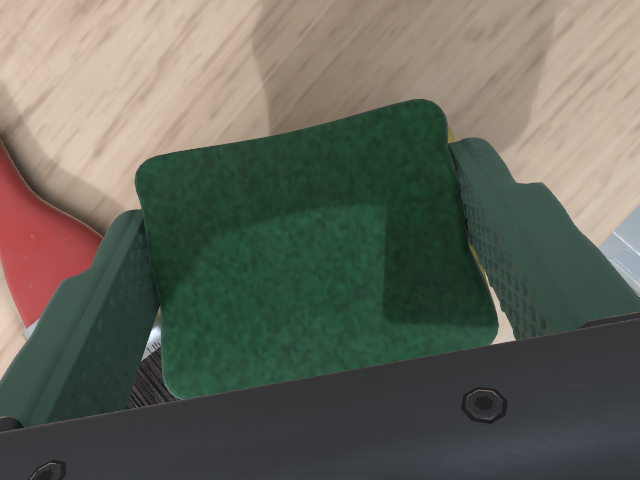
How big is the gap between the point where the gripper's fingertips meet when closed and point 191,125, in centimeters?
8.7

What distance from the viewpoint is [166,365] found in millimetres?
141

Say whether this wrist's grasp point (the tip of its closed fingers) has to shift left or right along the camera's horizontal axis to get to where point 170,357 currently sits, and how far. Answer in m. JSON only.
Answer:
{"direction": "left", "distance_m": 0.034}

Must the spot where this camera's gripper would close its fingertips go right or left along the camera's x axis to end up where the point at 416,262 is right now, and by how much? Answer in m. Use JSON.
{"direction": "right", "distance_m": 0.029}

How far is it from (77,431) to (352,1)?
18.8cm

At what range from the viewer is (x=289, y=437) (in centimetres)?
6.0

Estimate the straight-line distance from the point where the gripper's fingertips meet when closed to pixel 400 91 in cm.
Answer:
8.2

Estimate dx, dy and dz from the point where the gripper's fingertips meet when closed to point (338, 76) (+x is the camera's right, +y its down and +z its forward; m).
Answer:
(0.012, -0.054, 0.058)

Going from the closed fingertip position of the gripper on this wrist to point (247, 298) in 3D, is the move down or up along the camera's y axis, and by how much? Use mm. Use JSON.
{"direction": "down", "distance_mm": 25}

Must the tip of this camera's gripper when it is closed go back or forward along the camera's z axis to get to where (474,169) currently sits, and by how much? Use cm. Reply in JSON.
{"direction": "back", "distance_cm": 2.4}

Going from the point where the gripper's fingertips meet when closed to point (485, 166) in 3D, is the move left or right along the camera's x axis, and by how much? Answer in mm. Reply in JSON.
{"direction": "right", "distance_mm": 43}

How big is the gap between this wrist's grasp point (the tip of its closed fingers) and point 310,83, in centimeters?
7.9

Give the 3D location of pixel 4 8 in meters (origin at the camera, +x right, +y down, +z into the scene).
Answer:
(-0.129, -0.095, 0.223)

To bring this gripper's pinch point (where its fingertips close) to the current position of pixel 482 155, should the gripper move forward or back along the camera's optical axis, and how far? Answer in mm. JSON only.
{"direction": "back", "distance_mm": 21}

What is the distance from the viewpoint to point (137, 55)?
0.218 metres

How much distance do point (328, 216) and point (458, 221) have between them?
33 millimetres

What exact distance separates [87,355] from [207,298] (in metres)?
0.041

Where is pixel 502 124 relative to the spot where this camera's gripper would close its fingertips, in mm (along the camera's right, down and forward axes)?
(74, -34, 53)

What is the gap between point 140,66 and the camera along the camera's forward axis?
0.218 metres

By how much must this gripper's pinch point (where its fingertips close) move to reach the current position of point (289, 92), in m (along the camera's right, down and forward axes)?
(-0.007, -0.048, 0.060)
